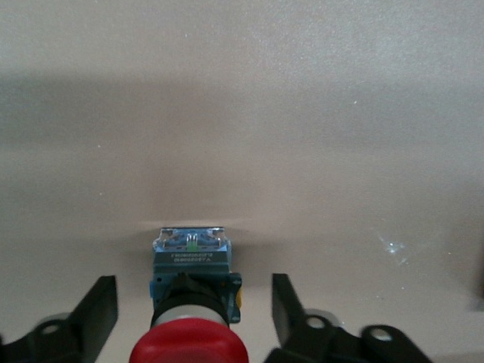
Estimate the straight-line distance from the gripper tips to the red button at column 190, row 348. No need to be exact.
7 cm
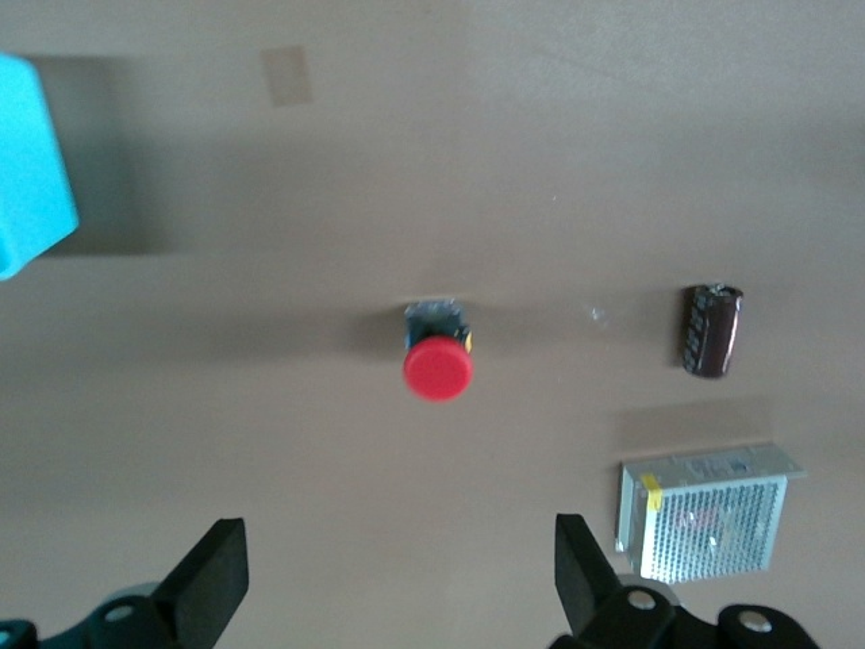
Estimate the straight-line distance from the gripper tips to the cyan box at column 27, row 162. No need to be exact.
27 cm
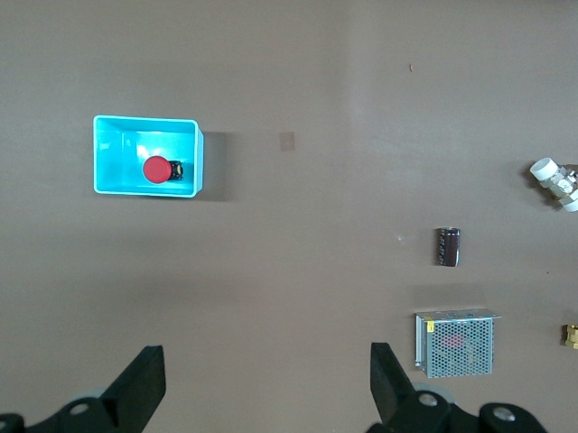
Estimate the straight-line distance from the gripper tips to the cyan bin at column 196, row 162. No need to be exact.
39 cm
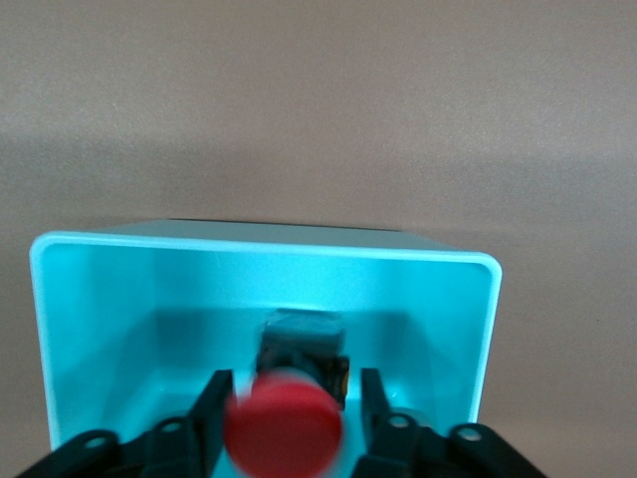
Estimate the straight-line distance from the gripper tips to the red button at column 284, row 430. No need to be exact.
4 cm
